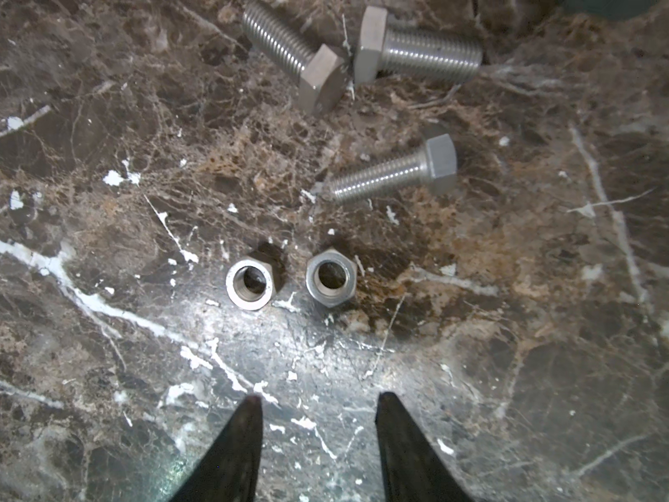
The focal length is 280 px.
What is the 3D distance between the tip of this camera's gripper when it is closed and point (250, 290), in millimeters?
68

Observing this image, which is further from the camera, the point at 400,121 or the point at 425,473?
the point at 400,121

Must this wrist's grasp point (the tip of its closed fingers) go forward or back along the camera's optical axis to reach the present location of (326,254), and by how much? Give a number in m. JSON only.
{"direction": "forward", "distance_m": 0.033}

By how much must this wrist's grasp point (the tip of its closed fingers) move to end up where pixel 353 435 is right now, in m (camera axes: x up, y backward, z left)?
(-0.041, -0.056, -0.015)

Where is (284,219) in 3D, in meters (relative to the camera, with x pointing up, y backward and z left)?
(0.015, -0.140, 0.025)

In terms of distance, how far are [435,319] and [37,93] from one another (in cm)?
23.5

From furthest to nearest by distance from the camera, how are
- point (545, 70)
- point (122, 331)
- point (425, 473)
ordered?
point (122, 331) → point (545, 70) → point (425, 473)

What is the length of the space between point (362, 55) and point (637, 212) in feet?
0.441

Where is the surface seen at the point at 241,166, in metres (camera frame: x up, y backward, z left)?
(0.039, -0.138, 0.047)

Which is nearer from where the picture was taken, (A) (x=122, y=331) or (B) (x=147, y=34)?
(B) (x=147, y=34)

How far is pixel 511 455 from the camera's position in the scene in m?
0.147

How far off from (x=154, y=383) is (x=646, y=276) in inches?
9.85

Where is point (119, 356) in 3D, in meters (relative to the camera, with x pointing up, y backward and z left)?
(-0.057, -0.156, 0.125)

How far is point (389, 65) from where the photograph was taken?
0.115 metres

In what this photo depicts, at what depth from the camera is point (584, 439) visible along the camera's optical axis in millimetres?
144

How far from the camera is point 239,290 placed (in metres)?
0.135

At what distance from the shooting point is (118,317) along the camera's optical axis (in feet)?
0.502

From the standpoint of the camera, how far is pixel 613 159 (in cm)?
12.8

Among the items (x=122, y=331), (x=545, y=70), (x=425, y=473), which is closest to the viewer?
(x=425, y=473)

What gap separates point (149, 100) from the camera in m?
0.137

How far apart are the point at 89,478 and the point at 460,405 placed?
225 mm

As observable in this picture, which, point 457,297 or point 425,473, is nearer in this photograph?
point 425,473

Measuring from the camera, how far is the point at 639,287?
13.4 centimetres

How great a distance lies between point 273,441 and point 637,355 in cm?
18.2

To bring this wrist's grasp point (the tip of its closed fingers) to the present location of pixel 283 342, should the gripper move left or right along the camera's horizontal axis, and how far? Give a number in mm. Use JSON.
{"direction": "left", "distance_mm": 22}

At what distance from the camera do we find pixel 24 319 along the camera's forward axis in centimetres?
15.8

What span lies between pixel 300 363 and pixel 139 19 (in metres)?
0.181
